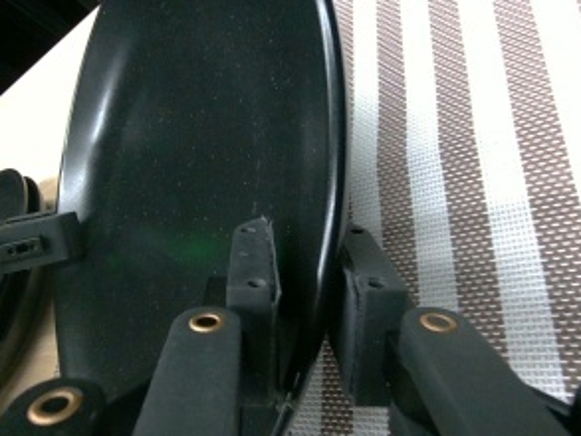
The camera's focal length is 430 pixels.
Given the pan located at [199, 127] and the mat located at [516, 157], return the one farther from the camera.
pan

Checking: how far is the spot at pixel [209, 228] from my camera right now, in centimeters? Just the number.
17

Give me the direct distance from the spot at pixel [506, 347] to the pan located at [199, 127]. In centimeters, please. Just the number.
14

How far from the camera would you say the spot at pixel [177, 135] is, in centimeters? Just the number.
19

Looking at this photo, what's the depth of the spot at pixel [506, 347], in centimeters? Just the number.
12

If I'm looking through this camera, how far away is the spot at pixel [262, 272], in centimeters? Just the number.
8

